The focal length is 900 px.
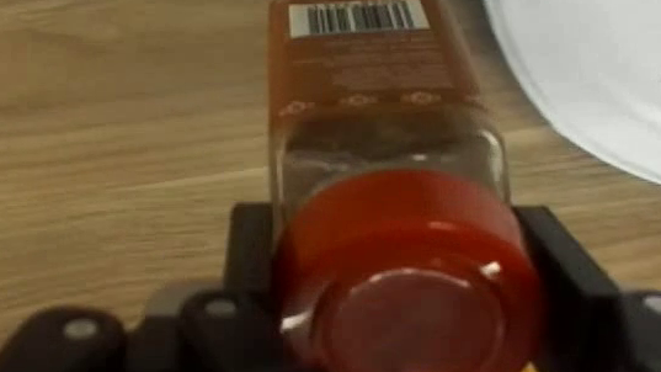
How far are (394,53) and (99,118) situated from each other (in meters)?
0.19

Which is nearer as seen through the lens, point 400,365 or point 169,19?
point 400,365

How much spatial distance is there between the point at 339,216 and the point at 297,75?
45 mm

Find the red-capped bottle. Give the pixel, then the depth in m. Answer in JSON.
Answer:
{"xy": [396, 219], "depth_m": 0.138}

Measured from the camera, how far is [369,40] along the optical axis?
7.45 inches

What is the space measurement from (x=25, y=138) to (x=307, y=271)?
247 millimetres

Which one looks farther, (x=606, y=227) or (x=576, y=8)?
(x=606, y=227)

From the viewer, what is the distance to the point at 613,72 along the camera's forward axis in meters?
0.31

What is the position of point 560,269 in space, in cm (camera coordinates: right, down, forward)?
(3.5, 1.3, 14.7)

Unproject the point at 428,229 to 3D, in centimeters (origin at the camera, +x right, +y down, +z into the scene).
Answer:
(1.4, 0.6, 13.7)

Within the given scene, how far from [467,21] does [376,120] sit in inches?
6.15

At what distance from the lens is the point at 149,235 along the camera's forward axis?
380mm

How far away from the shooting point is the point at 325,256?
0.452ft

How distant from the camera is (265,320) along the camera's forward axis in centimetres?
12.2

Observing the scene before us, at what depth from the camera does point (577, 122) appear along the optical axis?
1.011 ft

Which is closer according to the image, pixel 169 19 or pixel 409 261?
pixel 409 261

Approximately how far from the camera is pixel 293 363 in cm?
11.3

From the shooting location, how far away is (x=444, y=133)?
0.16m
